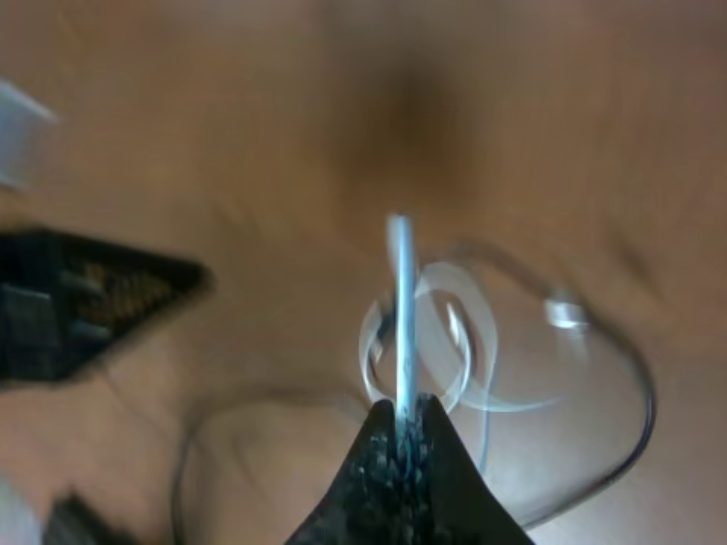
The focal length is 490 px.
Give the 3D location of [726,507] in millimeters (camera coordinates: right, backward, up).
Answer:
(222, -285, -144)

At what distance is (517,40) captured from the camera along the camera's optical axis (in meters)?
0.420

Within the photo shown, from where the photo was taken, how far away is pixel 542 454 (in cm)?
34.8

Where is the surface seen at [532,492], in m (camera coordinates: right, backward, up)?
(0.122, -0.347, -0.159)

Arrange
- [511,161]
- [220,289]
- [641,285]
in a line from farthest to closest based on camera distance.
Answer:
[220,289]
[511,161]
[641,285]

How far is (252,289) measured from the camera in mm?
533

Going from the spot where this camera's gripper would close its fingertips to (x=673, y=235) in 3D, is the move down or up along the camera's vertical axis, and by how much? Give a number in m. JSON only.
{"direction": "up", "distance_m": 0.060}

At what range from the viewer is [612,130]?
363 mm

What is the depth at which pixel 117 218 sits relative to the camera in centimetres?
69.8

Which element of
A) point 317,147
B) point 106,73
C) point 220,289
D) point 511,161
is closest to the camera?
point 511,161

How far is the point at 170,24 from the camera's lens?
0.723 meters

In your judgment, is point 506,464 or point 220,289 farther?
point 220,289

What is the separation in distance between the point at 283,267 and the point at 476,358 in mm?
226

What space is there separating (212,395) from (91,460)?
22.1cm

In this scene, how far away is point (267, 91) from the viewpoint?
0.582m

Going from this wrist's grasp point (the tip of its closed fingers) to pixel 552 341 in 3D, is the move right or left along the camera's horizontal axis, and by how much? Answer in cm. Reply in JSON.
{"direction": "right", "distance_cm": 13.5}

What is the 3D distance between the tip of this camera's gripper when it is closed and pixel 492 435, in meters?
0.303

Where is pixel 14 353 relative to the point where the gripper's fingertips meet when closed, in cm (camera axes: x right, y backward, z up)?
(-15.9, -12.9, -0.1)

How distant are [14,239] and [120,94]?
0.633 m

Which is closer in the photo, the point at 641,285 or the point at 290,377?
the point at 641,285

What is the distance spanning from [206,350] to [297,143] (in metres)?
0.248

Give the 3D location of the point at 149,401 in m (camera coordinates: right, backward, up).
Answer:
(-0.249, -0.588, -0.151)

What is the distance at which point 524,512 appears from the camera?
1.138ft

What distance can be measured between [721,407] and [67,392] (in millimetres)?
736

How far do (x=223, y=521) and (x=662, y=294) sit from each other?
1.470 ft

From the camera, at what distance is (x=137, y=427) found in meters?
0.591
